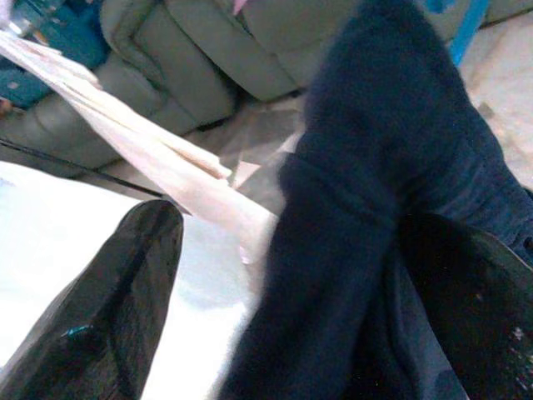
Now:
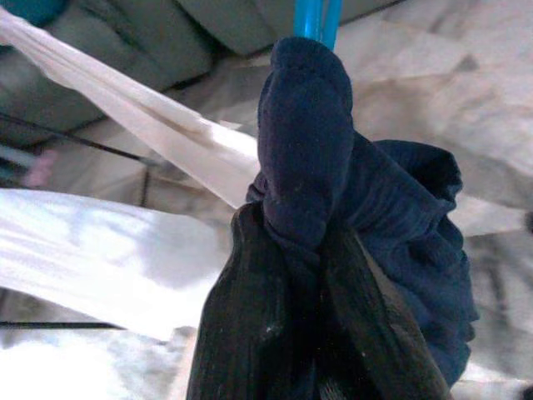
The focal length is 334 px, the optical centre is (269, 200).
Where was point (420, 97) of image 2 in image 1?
hidden
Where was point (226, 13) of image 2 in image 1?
[249, 64]
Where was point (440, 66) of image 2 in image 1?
hidden
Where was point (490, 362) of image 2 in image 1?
out of view
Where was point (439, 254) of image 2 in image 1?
moved
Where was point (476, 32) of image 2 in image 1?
[490, 83]
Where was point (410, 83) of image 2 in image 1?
hidden
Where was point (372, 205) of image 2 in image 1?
moved
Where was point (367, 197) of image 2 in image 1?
moved
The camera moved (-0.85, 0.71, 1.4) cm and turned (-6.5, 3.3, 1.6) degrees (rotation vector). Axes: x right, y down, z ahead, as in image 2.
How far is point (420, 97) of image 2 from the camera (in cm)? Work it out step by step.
Same point in image 1: hidden, so can't triangulate
Estimated depth ≈ 85.6 cm
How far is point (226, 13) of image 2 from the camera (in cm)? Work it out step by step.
Same point in image 1: (249, 64)
Lens distortion: small
Corrected for the turn = (249, 64) rotated by (6.5, -3.3, -1.6) degrees = (223, 17)
Disparity in y = 17 - 13 = 4 px, too small to triangulate
Estimated depth ≈ 95.1 cm
